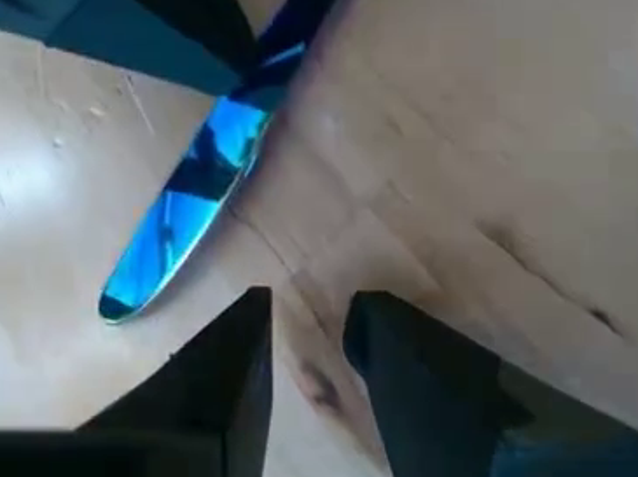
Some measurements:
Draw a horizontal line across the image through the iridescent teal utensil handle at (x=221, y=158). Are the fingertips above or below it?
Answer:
below
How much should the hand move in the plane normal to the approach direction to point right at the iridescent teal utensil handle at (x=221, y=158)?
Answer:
left by 21 mm, then up by 23 mm
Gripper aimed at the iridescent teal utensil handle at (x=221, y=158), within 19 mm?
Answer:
nope
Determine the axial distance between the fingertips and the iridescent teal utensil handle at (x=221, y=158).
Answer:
approximately 23 mm
